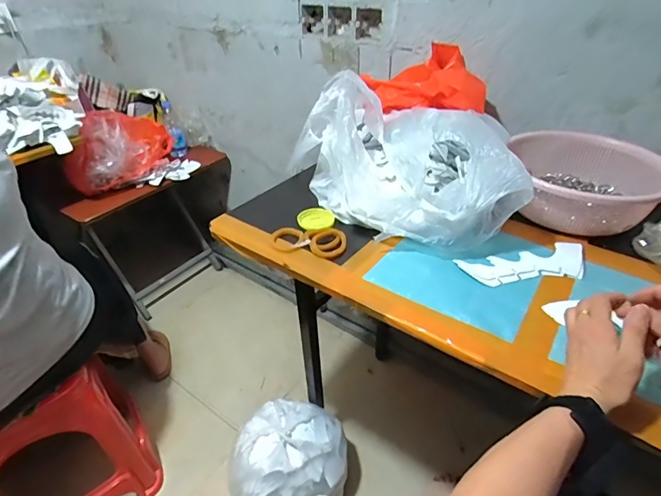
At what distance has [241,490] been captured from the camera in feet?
3.12

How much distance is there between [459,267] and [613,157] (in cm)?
43.8

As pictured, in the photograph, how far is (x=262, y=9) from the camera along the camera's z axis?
1190 millimetres

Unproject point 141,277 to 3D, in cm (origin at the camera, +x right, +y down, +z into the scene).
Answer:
(-88.5, 13.8, 191.5)

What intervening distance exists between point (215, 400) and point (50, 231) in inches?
29.80

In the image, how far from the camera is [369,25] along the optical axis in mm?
1043

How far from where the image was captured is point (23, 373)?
29.69 inches

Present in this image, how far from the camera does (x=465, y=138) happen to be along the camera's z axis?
0.65 metres

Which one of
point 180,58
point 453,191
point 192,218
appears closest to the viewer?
point 453,191

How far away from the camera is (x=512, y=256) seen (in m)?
0.65

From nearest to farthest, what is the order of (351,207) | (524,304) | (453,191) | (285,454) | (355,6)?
(524,304)
(453,191)
(351,207)
(285,454)
(355,6)

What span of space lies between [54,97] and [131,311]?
2.522 ft

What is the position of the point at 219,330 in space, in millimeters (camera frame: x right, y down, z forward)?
(-426, 317, 1560)

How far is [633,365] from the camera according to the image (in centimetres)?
39.3

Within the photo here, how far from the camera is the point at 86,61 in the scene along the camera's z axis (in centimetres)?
166.2

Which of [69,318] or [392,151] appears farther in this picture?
[69,318]

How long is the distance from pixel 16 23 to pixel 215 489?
5.558 ft

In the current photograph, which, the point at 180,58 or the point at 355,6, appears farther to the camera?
the point at 180,58

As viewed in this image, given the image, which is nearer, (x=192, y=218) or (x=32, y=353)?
(x=32, y=353)

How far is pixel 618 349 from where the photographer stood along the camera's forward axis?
407 mm

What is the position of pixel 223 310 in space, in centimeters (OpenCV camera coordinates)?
(-42.6, 25.0, 163.0)

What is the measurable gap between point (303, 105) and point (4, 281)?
90.9 centimetres

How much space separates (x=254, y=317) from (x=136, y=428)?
589mm
